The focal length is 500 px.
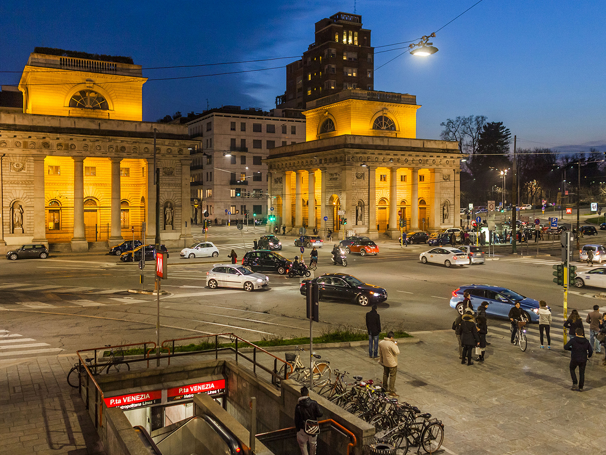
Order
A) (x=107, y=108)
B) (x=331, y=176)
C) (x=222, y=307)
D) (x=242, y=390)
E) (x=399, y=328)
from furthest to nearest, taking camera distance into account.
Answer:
1. (x=331, y=176)
2. (x=107, y=108)
3. (x=222, y=307)
4. (x=399, y=328)
5. (x=242, y=390)

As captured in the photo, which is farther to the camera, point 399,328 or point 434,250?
point 434,250

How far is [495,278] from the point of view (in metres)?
33.2

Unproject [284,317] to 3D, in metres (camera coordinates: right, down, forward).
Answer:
(-0.83, 3.88, 21.69)

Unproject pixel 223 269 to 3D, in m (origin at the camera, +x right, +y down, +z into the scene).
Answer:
(-4.76, 2.49, 29.56)

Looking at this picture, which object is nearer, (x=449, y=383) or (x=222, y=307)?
(x=449, y=383)

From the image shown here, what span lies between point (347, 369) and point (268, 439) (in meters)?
4.61

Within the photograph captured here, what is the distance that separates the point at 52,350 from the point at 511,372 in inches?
557

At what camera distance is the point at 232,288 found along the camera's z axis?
1150 inches

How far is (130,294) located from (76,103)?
3103cm

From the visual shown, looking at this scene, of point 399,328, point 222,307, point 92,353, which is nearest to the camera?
point 92,353

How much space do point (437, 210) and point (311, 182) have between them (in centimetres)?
1698

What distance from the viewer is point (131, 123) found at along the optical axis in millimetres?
49274

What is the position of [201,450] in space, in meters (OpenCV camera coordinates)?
(-2.45, 5.33, 11.98)

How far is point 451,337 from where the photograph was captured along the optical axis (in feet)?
60.9

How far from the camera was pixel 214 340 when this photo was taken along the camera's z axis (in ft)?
55.2

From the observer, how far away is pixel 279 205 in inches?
3028

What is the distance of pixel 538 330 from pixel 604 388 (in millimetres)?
7323

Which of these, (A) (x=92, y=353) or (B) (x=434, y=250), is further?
(B) (x=434, y=250)

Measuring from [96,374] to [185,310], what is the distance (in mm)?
11029

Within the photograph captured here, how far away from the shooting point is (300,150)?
69.7 m

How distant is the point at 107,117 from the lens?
50.6 meters

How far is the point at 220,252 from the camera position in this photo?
1899 inches
